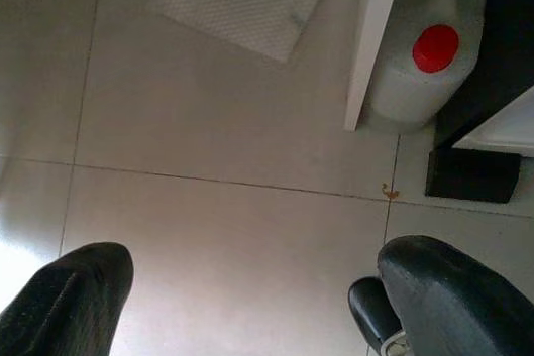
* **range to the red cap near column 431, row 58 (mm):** 414
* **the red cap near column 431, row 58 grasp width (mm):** 42
